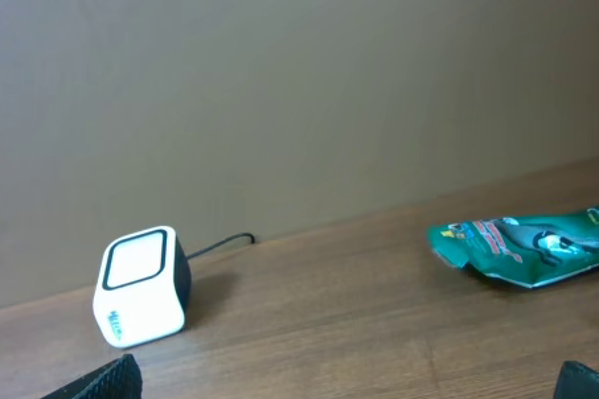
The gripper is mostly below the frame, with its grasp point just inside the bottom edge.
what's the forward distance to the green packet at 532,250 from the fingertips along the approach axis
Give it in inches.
11.9 in
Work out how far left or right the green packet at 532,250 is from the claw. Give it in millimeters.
right: 180 mm
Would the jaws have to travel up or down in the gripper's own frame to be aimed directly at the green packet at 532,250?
down
